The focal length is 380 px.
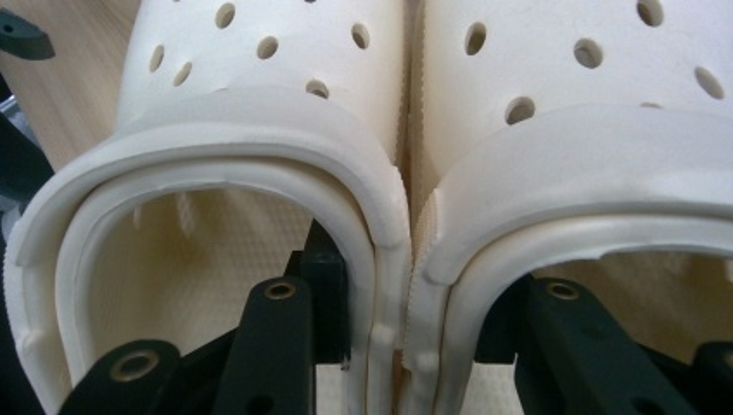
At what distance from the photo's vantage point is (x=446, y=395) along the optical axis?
3.19 inches

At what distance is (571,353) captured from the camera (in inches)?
2.13

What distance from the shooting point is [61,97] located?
0.253m

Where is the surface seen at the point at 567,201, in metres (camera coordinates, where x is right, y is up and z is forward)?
(0.032, 0.001, 0.059)

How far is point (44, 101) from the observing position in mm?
254

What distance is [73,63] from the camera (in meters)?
0.258

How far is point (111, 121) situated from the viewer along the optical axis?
0.244m

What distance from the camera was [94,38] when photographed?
0.856ft

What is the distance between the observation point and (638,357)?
5.3 centimetres

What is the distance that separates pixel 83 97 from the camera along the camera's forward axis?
250mm

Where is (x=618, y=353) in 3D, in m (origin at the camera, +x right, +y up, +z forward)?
(0.036, -0.021, 0.054)

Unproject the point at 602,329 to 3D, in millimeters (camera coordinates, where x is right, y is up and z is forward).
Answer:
(37, -19, 59)
